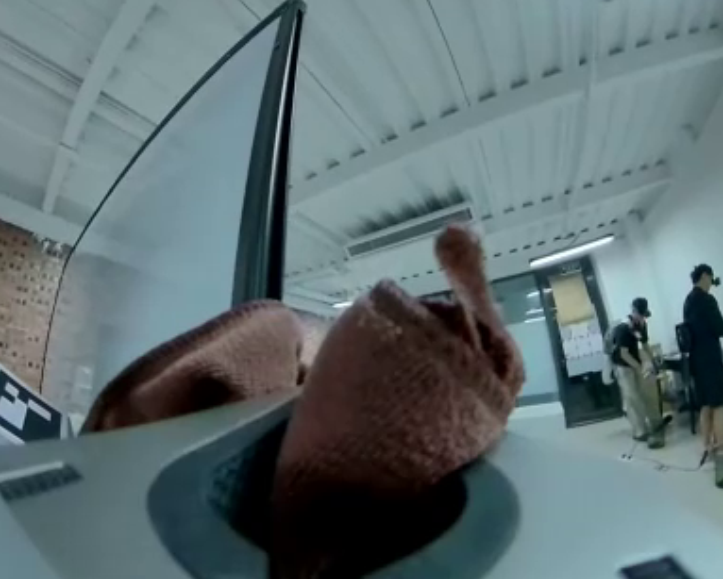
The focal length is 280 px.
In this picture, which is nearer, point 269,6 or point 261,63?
point 261,63

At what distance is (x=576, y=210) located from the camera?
8.770ft

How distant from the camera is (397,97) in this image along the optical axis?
59.10 inches

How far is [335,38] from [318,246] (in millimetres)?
2560

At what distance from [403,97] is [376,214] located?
4.656 feet

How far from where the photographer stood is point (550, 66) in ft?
4.16

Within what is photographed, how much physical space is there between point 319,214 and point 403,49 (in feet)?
5.85

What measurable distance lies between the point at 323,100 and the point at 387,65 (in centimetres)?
44.2

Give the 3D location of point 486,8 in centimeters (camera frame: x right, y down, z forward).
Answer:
(65.8, -135.3, 95.5)

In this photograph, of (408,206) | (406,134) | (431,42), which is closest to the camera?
(431,42)

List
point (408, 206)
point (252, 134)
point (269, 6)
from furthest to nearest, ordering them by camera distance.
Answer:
point (408, 206)
point (269, 6)
point (252, 134)

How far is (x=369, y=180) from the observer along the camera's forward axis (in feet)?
6.64

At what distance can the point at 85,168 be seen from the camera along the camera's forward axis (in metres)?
1.62

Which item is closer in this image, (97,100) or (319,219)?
(97,100)

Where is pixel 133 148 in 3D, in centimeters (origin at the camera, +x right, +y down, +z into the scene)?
(-168.7, -100.3, 156.1)

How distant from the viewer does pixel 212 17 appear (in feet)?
2.85

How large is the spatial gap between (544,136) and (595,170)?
1.00m

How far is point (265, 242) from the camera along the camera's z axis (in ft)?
0.41

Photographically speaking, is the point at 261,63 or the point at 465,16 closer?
the point at 261,63

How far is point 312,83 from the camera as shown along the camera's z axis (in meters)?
1.35

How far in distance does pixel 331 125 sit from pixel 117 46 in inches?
52.86

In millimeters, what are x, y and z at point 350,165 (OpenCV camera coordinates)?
(-78, -939, 2019)

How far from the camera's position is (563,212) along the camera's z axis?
2727 mm
